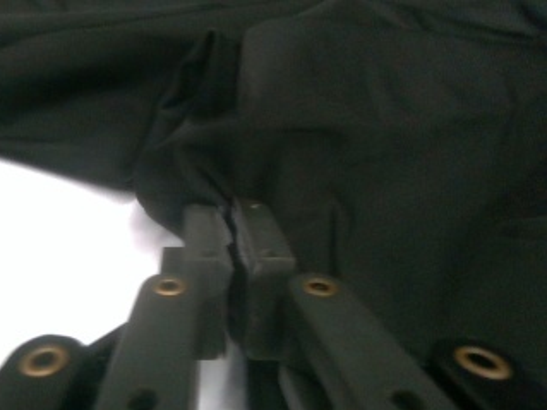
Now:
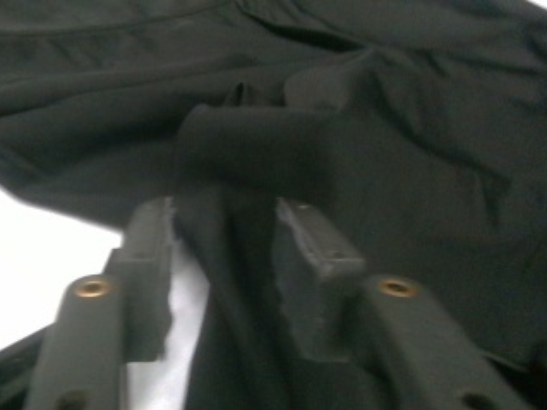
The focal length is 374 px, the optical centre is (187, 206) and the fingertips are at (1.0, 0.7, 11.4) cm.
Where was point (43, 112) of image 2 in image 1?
out of view
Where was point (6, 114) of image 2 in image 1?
out of view
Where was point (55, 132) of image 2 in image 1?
[9, 78]
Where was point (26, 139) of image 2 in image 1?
out of view
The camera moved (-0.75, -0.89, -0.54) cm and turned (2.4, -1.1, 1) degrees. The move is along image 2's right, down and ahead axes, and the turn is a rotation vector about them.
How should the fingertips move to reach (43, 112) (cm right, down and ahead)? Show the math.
In image 1: out of view, so can't triangulate
Estimated depth ≈ 11.4 cm
Right of the camera = (x - centre x) · depth / focal length = (43 - 187) · 11.4 / 374 = -4.4 cm
Down from the camera = (y - centre y) · depth / focal length = (112 - 206) · 11.4 / 374 = -2.9 cm
Offset = (right, down, depth) - fingertips = (-4.4, -2.9, 11.4) - (1.0, 0.7, 11.4) = (-5.4, -3.6, 0.0) cm
If I closed now, would that point be between the fingertips? no
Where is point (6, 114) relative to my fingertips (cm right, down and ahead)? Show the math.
In image 1: out of view, so can't triangulate
Estimated depth ≈ 11.3 cm
Right of the camera = (x - centre x) · depth / focal length = (6 - 187) · 11.3 / 374 = -5.5 cm
Down from the camera = (y - centre y) · depth / focal length = (114 - 206) · 11.3 / 374 = -2.8 cm
Offset = (right, down, depth) - fingertips = (-5.5, -2.8, 11.3) - (1.0, 0.7, 11.4) = (-6.5, -3.5, -0.1) cm
If I closed now, would that point be between the fingertips? no
